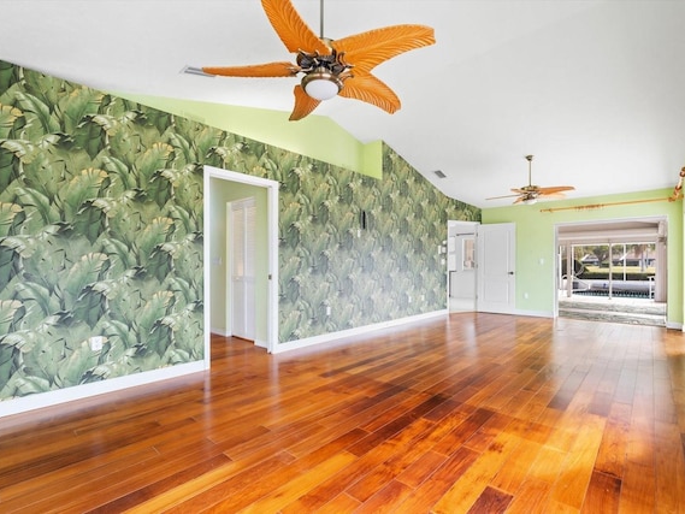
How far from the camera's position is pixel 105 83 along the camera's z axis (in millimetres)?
3230

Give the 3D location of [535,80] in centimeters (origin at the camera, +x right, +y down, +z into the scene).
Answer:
(214, -196, 378)

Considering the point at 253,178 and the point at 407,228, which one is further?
the point at 407,228

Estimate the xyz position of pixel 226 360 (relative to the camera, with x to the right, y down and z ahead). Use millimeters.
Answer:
(-1320, 1188, 4075)

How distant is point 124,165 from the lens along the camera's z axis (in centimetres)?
320

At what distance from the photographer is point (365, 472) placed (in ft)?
6.06

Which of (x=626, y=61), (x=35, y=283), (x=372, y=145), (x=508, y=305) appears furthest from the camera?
(x=508, y=305)

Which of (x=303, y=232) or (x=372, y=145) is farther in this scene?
(x=372, y=145)

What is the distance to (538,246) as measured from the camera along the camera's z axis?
24.1 feet

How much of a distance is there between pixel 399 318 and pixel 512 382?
3.02m

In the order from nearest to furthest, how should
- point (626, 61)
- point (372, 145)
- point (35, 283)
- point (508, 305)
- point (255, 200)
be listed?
1. point (35, 283)
2. point (626, 61)
3. point (255, 200)
4. point (372, 145)
5. point (508, 305)

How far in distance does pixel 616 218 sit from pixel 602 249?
9229 millimetres

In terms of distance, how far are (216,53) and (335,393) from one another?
9.91ft

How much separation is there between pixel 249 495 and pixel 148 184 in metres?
2.81

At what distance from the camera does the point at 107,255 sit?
3103 millimetres

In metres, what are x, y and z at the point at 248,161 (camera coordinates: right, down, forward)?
(-1.09, -1.11, 4.13)

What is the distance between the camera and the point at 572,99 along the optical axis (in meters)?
4.00

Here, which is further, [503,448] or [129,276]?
[129,276]

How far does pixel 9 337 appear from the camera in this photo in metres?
2.66

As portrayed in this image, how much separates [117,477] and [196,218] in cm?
240

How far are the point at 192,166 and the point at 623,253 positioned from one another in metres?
15.9

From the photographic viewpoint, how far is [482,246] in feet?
26.6

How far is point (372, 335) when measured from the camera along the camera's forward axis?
527cm
